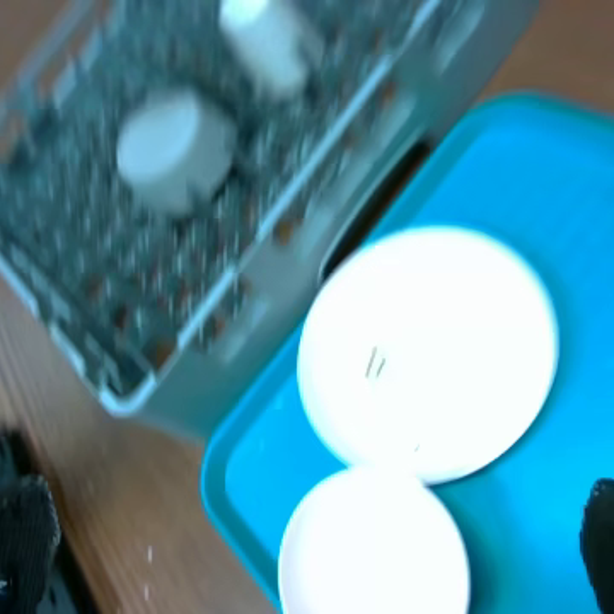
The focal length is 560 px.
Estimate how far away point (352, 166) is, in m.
0.406
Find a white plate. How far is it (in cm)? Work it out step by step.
Position in the image: (428, 350)
Opposite edges: (304, 324), (554, 379)
Span in the image = √((554 - 304)² + (379 - 324)²) = 256 px
Physical span ≈ 18.5 cm
Distance = focal length · physical span / span in the image = 560 · 18.5 / 256 = 40.5 cm
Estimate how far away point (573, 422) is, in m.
0.342
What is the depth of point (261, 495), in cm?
42.1
